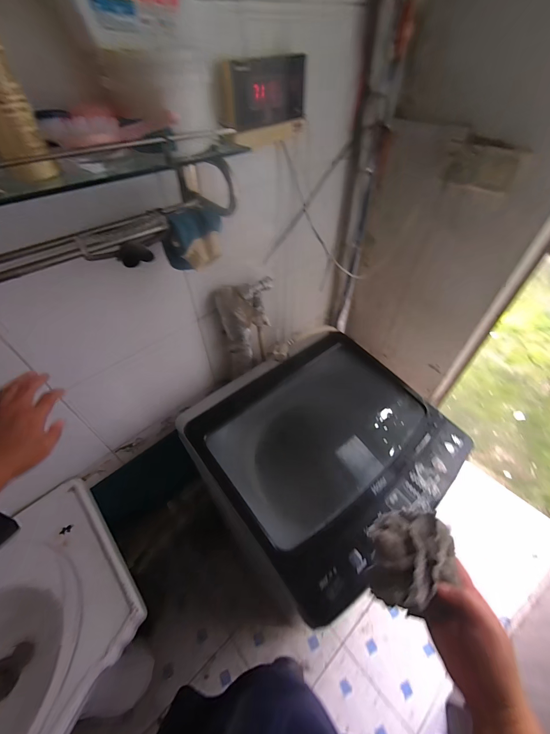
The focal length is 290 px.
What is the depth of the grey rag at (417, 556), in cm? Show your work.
Edges: (417, 509), (417, 617)
Physical size ≈ 14.2 cm
Size in pixels = 617 - 509 = 108 px
Distance = focal length * physical size / size in pixels = 290 * 14.2 / 108 = 38.1 cm
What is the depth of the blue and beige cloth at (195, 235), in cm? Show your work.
Edges: (191, 206), (191, 270)
Physical size ≈ 10.4 cm
Size in pixels = 270 - 206 = 64 px
Distance = focal length * physical size / size in pixels = 290 * 10.4 / 64 = 47.1 cm
